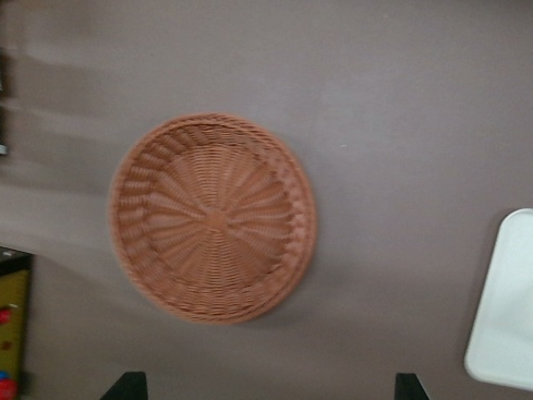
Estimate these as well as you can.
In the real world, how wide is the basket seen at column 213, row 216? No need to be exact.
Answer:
about 29 cm
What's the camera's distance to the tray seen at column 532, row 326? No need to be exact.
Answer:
about 63 cm
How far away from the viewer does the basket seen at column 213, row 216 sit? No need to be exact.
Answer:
about 62 cm
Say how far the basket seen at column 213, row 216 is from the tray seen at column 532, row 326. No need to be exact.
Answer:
about 50 cm
